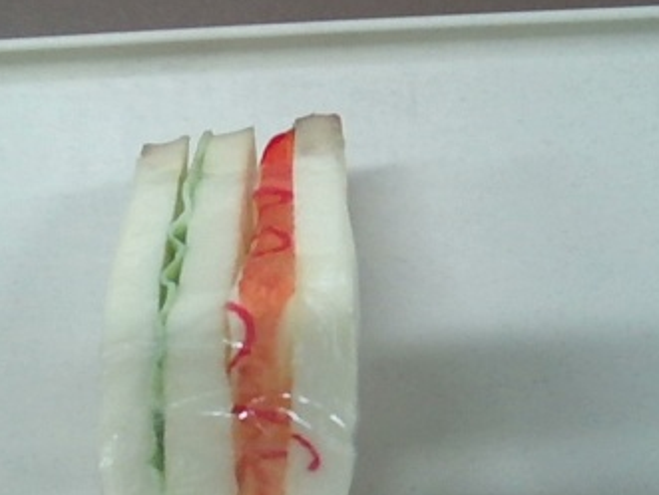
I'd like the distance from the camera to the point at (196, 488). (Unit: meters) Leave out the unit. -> 0.125
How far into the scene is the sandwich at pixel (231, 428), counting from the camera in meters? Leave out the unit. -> 0.129
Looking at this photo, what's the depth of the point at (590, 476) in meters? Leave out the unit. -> 0.235
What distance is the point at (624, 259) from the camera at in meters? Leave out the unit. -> 0.236
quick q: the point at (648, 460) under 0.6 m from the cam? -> Yes.
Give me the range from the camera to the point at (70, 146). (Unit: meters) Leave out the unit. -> 0.227
